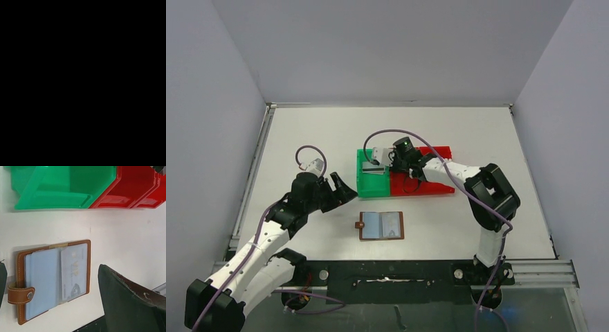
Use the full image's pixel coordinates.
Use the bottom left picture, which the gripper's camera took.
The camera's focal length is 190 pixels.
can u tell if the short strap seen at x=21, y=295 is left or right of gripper left
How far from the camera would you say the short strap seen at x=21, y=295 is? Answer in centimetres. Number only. 24.2
